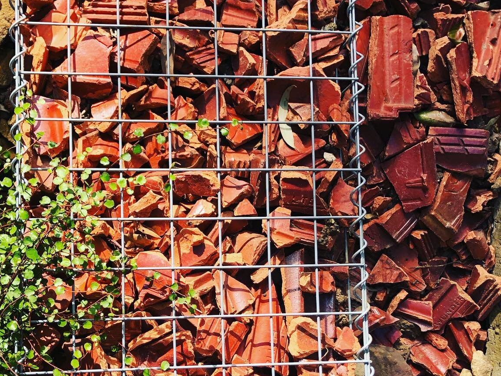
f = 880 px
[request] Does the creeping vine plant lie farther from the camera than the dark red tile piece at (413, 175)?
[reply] No
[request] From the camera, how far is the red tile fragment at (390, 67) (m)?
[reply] 1.4m
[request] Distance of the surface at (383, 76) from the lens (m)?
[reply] 1.4m
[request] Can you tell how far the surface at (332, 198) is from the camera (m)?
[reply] 1.3m
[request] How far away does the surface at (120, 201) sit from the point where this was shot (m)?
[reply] 1.3m
